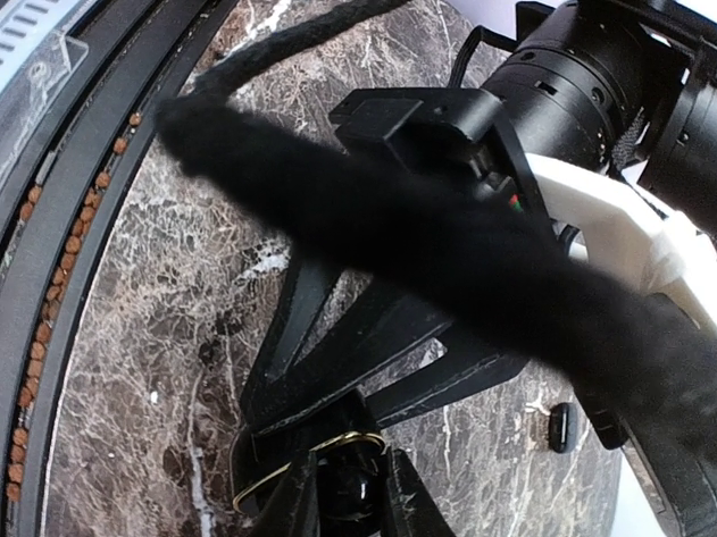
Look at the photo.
Tell me the distance between the camera and pixel x=75, y=199.
Options: 0.145 metres | 0.518 metres | 0.274 metres
-> 0.145 metres
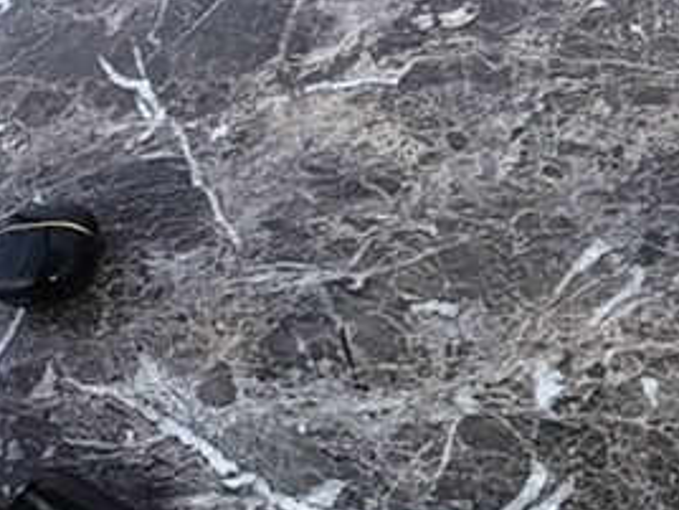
Tell me the distance between the camera and pixel x=485, y=135.
Options: 0.304 metres | 0.156 metres
-> 0.304 metres
